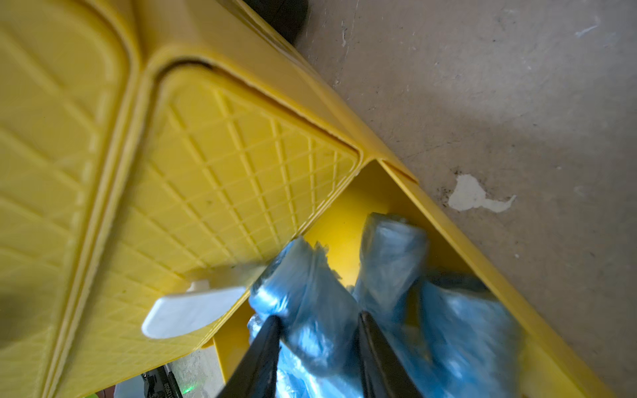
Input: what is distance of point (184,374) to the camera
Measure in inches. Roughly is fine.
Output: 14
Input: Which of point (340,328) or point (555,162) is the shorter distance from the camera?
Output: point (340,328)
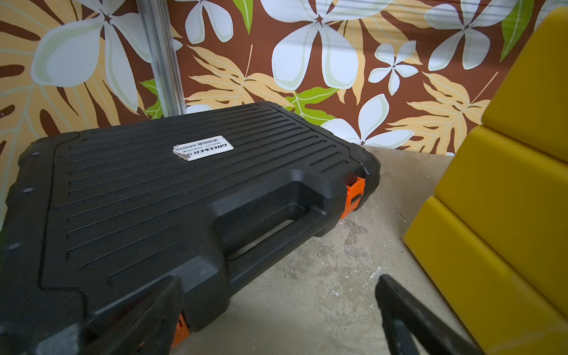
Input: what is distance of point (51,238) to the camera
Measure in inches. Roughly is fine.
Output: 5
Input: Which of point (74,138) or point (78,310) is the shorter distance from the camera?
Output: point (78,310)
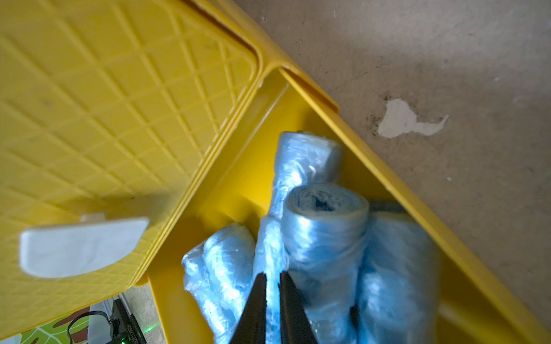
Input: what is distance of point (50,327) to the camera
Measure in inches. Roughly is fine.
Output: 19
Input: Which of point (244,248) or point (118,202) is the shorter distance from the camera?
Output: point (118,202)
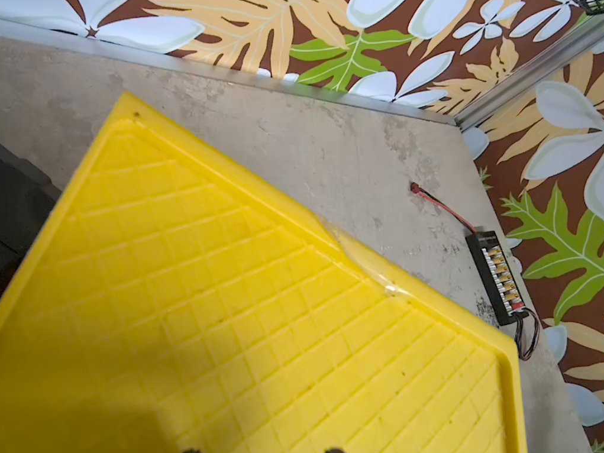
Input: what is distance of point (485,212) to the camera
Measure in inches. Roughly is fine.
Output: 30
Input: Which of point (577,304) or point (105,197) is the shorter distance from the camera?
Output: point (105,197)
